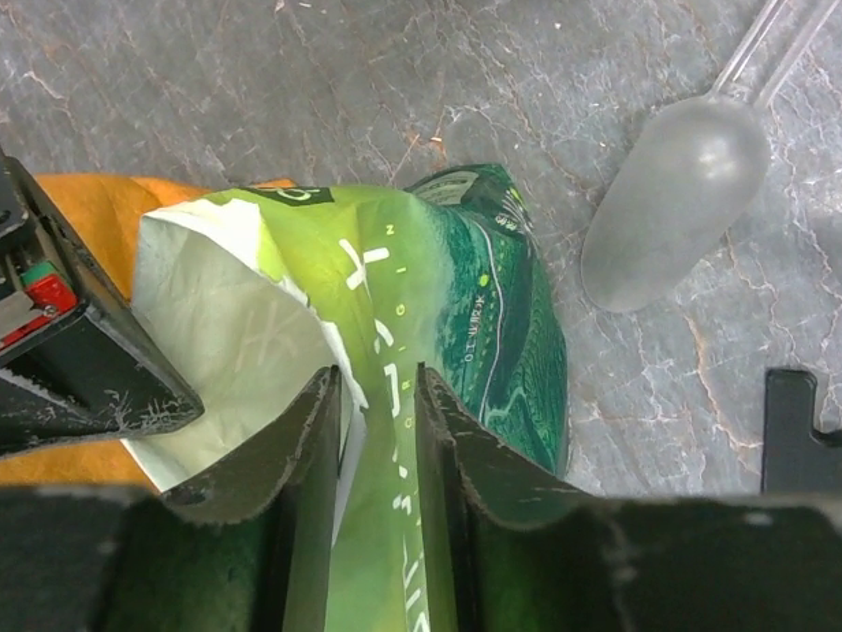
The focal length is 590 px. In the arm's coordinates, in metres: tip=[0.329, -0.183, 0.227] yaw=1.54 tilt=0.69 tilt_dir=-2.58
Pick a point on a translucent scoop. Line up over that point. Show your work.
Translucent scoop: pixel (692, 174)
Where the gripper would land: (428, 331)
Error right in the picture ≈ 0.073 m
Error up in the picture ≈ 0.036 m
Picture right, in the arm's axes = (cos(yaw), sin(yaw)) = (cos(1.54), sin(1.54)) = (0.031, 1.000)
Picture up, in the arm's axes = (-sin(yaw), cos(yaw)) = (-1.000, 0.031)
Move = error right · picture right + error up · picture up = 0.073 · (0.031, 1.000) + 0.036 · (-1.000, 0.031) = (-0.034, 0.074) m
New position = tip + move = (0.329, -0.183) + (-0.034, 0.074) = (0.295, -0.109) m
Length of the move = √((-0.034)² + 0.074²) = 0.081 m
Lined up before moving (within 0.02 m)? 0.081 ≥ 0.02, so no
